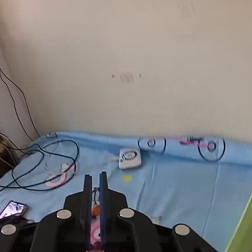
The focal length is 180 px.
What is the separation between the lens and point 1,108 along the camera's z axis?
629 millimetres

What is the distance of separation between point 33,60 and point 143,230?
0.657 meters

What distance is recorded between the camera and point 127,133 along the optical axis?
52.9 centimetres

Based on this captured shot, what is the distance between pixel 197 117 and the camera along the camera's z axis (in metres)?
0.403

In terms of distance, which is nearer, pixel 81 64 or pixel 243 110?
pixel 243 110

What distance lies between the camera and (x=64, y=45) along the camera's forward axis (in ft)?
1.536

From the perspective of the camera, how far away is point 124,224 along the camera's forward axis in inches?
2.82

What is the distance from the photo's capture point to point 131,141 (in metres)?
0.496

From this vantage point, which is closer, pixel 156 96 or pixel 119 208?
pixel 119 208

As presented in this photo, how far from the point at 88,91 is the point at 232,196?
1.537 ft

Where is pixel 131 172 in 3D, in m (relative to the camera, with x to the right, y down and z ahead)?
(0.016, 0.115, 0.431)

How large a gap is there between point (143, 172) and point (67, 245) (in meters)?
0.373

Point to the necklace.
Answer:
(95, 206)

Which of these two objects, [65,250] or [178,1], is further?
[178,1]

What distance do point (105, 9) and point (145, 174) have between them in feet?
1.345

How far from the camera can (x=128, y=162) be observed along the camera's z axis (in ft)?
1.495

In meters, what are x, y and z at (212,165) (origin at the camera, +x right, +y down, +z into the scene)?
(0.208, 0.088, 0.376)

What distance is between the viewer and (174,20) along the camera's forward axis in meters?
0.314
